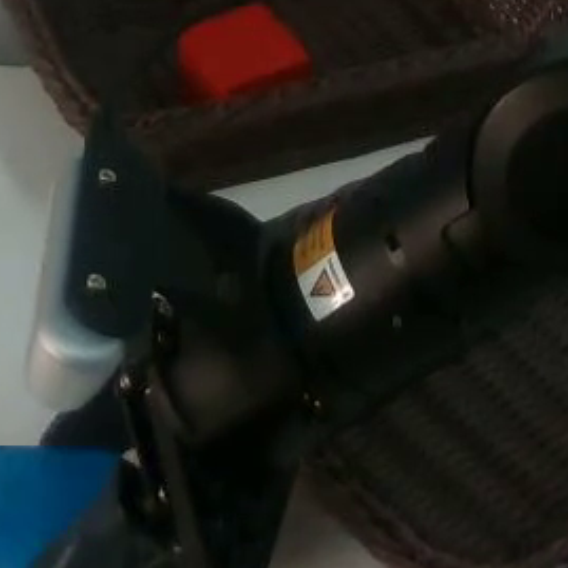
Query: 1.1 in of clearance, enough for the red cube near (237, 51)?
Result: no
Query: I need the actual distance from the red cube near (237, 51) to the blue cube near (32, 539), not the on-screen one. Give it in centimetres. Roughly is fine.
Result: Just about 29 cm.
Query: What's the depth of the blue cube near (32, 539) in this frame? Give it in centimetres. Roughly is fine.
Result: The blue cube near (32, 539) sits about 44 cm away.
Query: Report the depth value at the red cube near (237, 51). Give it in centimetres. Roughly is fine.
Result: I'd estimate 63 cm.
